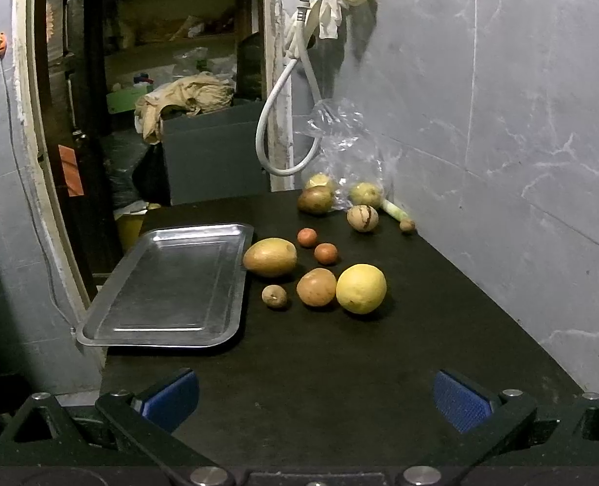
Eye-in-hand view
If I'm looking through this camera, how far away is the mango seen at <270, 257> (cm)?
46 centimeters, roughly.
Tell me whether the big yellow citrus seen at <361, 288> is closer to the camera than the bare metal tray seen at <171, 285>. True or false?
True
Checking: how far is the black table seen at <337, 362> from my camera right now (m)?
That's 0.35 meters.
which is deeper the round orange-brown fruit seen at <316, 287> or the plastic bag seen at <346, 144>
The plastic bag is more distant.
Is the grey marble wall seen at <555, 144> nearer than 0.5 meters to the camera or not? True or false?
True
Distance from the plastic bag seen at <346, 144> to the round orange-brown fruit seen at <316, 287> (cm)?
~35 centimeters
